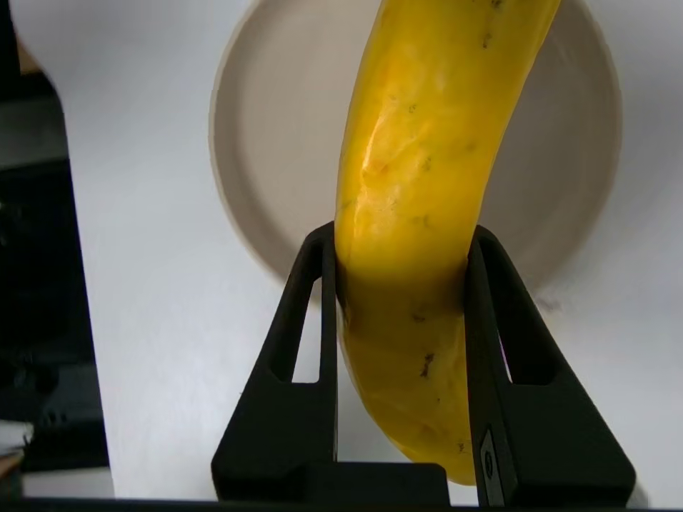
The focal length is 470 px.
What depth would a depth sensor at the camera report for the surface at (69,53)?
Answer: About 291 millimetres
Camera distance of the plate located at (265,141)?
Answer: About 278 millimetres
Estimate the distance that separates the surface at (69,53) and the plate located at (265,141).
Answer: About 135 millimetres
Which object lies further away from the lens, the surface at (521,200) or the banana located at (415,213)?
Answer: The surface at (521,200)
Report the depth value at the surface at (646,261).
Answer: About 281 millimetres
